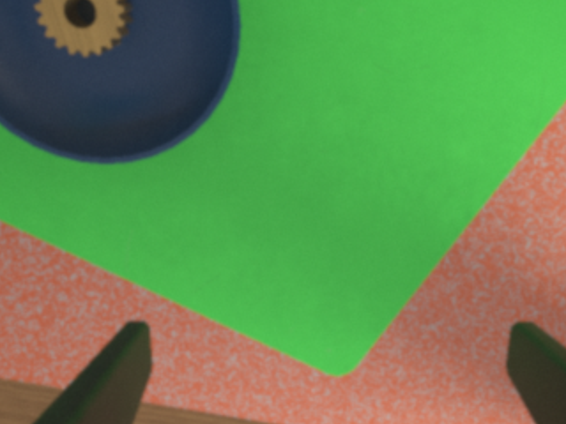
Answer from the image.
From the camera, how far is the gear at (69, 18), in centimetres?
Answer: 23.0 centimetres
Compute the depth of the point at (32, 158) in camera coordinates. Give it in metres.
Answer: 0.270 metres
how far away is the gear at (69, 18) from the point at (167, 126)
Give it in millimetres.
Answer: 59 millimetres
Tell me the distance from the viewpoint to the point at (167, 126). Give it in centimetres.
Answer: 25.0 centimetres
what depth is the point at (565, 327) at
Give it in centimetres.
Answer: 33.1 centimetres
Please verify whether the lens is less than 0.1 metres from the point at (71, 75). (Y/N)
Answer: N
